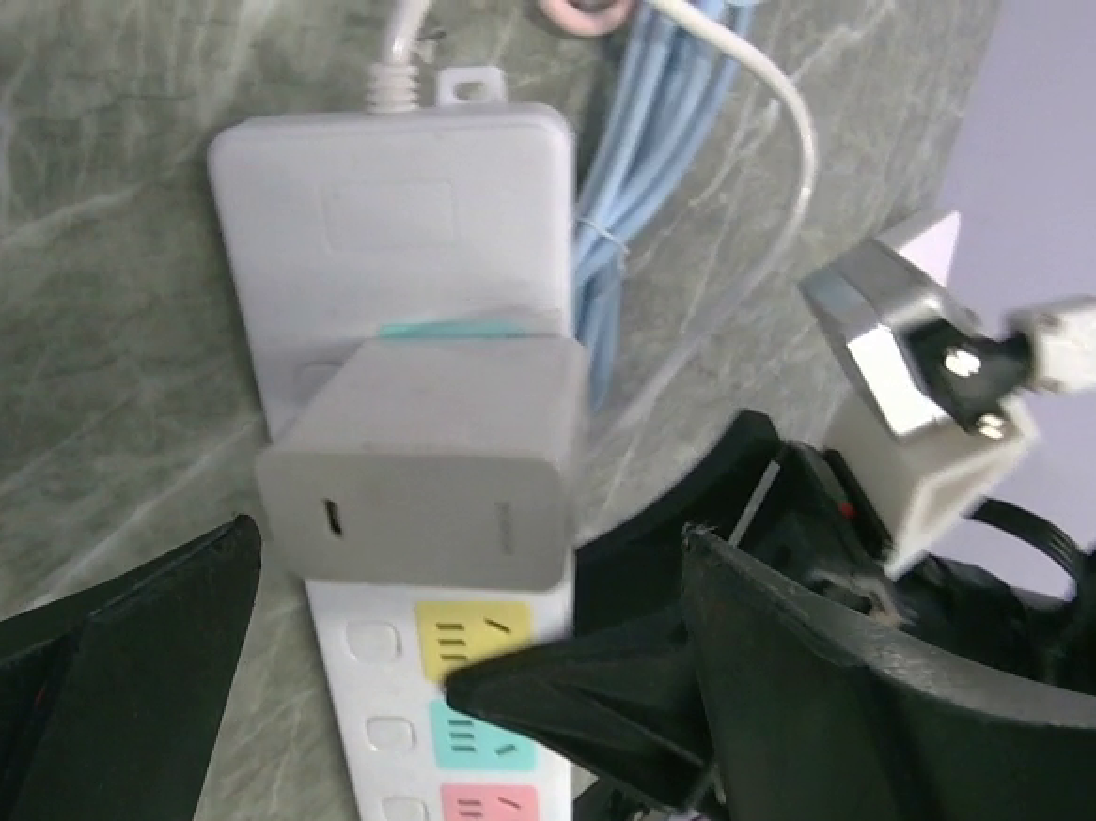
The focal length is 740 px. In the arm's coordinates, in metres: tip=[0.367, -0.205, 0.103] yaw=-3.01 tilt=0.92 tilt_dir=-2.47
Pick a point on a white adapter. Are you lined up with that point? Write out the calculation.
White adapter: at (427, 470)
Spot straight below the gripper: (234, 422)
Offset right in the picture ≈ -0.017 m (as if seen from straight overhead; perspective puts the point's pixel right of the landing spot)
Offset up in the picture ≈ 0.026 m (as if seen from straight overhead; perspective puts the point's pixel below the landing spot)
Picture right, in the arm's axes = (cos(yaw), sin(yaw)) = (cos(-3.01), sin(-3.01)) = (-0.991, -0.131)
Picture up, in the arm's axes = (-sin(yaw), cos(yaw)) = (0.131, -0.991)
Move = offset right · picture right + offset up · picture up = -0.017 · (-0.991, -0.131) + 0.026 · (0.131, -0.991) = (0.020, -0.024) m
New position = tip + move = (0.367, -0.205) + (0.020, -0.024) = (0.387, -0.229) m
Length of the move = √(0.020² + (-0.024)²) = 0.031 m
Lined up (within 0.02 m)? 0.031 ≥ 0.02, so no
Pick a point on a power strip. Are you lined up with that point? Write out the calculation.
Power strip: at (465, 803)
Spot straight below the gripper: (234, 422)
Offset right in the picture ≈ 0.033 m
Offset up in the picture ≈ -0.139 m
Picture right, in the arm's axes = (cos(yaw), sin(yaw)) = (cos(-3.01), sin(-3.01)) = (-0.991, -0.131)
Picture up, in the arm's axes = (-sin(yaw), cos(yaw)) = (0.131, -0.991)
Move = offset right · picture right + offset up · picture up = 0.033 · (-0.991, -0.131) + (-0.139) · (0.131, -0.991) = (-0.051, 0.133) m
New position = tip + move = (0.367, -0.205) + (-0.051, 0.133) = (0.316, -0.072) m
Length of the move = √((-0.051)² + 0.133²) = 0.142 m
Lined up (within 0.02 m)? 0.142 ≥ 0.02, so no
